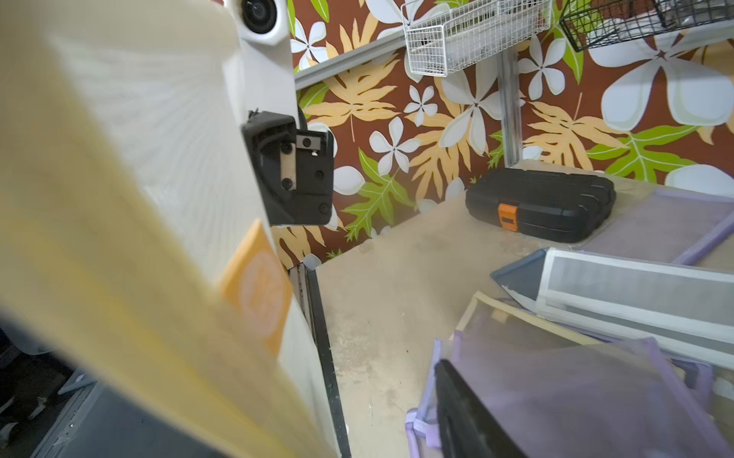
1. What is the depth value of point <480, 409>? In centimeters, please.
7.0 cm
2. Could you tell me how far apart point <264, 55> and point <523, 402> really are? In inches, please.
16.0 in
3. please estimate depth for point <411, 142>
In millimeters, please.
709 mm
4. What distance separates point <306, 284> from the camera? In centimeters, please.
65.2 cm
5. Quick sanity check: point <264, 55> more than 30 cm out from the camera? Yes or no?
no
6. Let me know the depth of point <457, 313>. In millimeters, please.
428 mm
